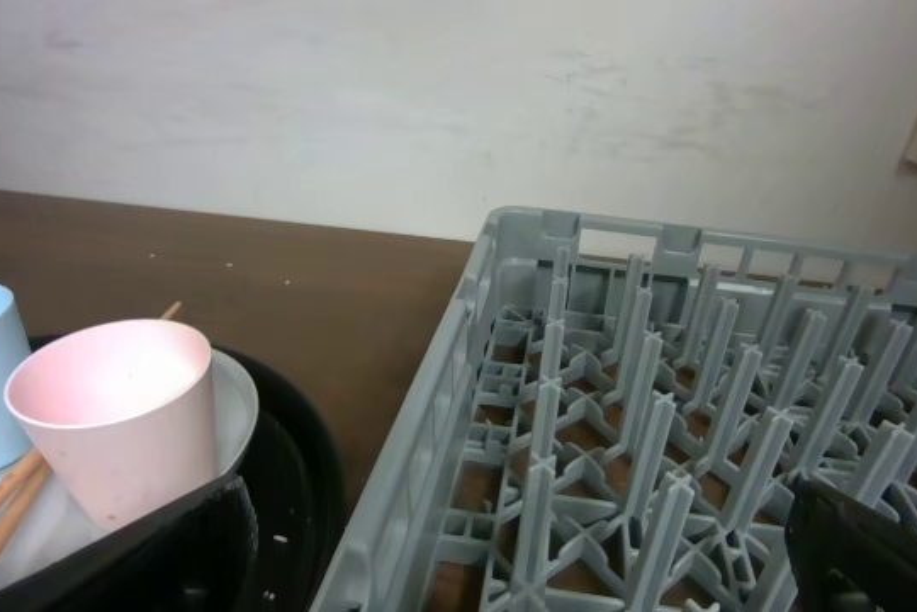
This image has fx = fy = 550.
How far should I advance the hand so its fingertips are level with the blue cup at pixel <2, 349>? 16.9 centimetres
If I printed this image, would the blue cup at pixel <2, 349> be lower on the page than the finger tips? No
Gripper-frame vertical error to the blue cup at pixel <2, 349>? Down: 6.5 centimetres
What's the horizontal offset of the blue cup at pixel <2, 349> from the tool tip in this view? Left: 26.0 centimetres
